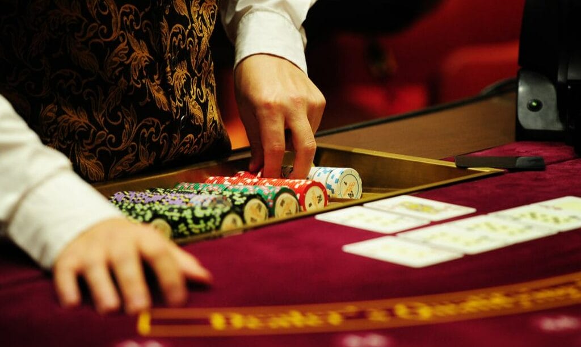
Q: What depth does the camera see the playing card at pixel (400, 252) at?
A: 98.4 centimeters
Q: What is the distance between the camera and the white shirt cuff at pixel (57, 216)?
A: 94.7 centimeters
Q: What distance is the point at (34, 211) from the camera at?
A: 96.1 centimeters
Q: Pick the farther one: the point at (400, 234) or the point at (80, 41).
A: the point at (80, 41)
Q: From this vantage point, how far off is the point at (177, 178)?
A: 135.4 centimeters
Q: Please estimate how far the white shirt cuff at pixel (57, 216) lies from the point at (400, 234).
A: 31.3 centimeters
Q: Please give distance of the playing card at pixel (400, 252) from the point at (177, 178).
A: 44.3 centimeters
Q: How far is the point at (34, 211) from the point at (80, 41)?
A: 33.8 centimeters
